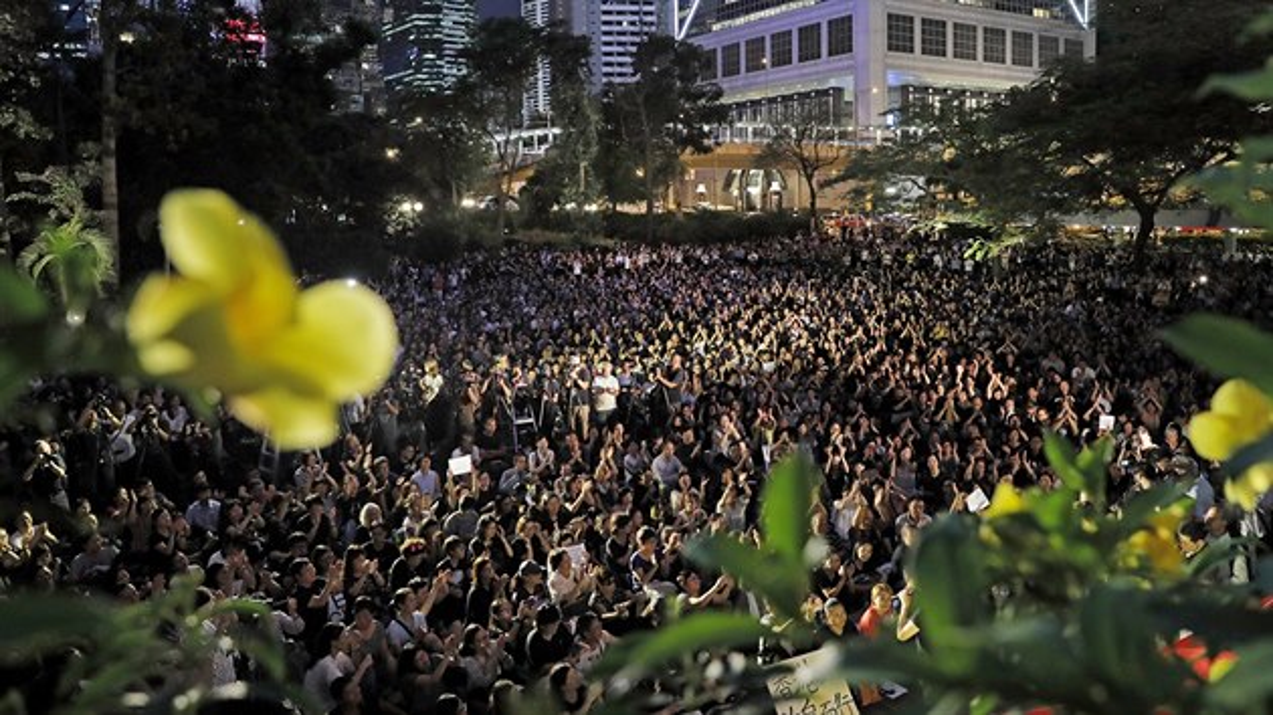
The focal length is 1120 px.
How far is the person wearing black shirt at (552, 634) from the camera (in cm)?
628.1
